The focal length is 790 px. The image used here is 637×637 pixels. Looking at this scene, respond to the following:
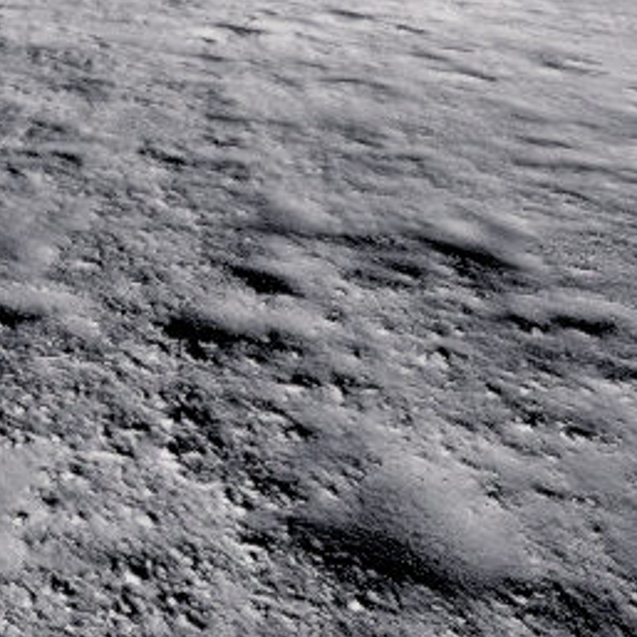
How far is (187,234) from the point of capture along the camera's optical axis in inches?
279

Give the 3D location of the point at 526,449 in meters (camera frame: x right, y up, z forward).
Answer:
(1.08, -0.70, 4.77)

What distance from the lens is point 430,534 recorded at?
4028 mm

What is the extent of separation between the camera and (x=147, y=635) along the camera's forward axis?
10.5 feet

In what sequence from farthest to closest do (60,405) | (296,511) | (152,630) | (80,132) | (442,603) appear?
(80,132), (60,405), (296,511), (442,603), (152,630)

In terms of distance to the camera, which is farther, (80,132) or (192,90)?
(192,90)

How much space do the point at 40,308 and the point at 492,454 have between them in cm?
314

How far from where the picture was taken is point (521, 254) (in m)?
7.40

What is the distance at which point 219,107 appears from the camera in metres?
11.4

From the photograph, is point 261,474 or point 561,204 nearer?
point 261,474

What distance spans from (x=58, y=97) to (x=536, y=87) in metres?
7.54

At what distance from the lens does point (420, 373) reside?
5377 mm

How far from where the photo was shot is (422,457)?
4.57 m

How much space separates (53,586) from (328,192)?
5.83 metres

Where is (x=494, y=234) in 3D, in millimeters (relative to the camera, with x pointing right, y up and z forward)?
(1518, 803, 7772)

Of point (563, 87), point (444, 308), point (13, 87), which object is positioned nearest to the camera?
point (444, 308)

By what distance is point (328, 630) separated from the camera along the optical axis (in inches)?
134

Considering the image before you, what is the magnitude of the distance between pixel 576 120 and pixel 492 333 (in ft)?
22.6

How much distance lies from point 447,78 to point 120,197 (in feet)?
25.3

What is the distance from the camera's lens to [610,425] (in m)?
5.12

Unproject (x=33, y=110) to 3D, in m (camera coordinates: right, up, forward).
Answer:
(-4.08, 3.00, 10.62)

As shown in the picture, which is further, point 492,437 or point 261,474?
point 492,437

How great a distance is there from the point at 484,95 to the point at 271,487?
10.1 metres
